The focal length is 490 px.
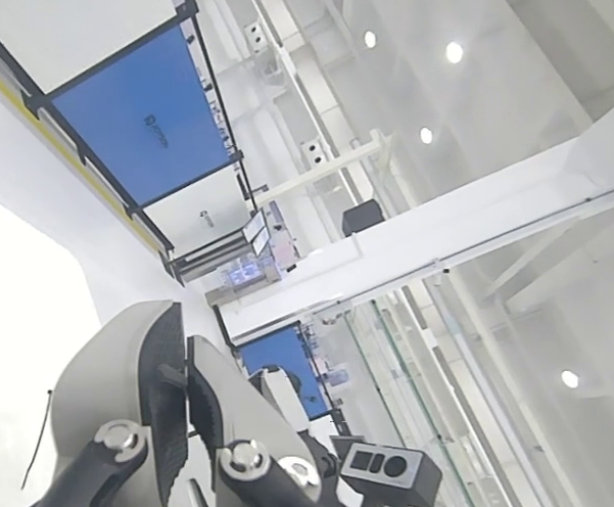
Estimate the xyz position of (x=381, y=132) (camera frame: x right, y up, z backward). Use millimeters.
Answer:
(709, 1223, -5495)

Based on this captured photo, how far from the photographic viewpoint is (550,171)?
11.143 ft

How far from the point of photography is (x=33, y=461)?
0.387 metres

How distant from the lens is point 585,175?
3.322 metres

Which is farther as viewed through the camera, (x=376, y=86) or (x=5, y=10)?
(x=376, y=86)

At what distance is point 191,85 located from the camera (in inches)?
96.37

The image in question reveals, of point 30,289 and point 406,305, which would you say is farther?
point 406,305

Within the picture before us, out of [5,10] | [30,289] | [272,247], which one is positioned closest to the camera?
[30,289]

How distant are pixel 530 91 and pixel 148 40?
9.059ft

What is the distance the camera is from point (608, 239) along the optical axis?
3767 millimetres

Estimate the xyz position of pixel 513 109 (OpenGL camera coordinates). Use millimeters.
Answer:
(1405, 988, -4038)

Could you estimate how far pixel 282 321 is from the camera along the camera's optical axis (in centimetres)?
377.3

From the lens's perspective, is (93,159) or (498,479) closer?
(93,159)

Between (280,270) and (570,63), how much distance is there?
221.3cm

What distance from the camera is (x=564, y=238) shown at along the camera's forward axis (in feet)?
13.455

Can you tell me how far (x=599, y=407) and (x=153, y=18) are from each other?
423.4 cm

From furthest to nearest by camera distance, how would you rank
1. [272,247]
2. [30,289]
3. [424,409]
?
[424,409]
[272,247]
[30,289]

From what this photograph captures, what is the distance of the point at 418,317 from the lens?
17.946 ft

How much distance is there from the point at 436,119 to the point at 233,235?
231.8 cm

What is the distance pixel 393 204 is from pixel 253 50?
2373mm

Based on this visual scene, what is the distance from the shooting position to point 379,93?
5437mm

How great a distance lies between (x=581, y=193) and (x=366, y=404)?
2971mm

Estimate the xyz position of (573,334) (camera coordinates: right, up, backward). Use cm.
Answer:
(203.8, -67.8, -425.8)
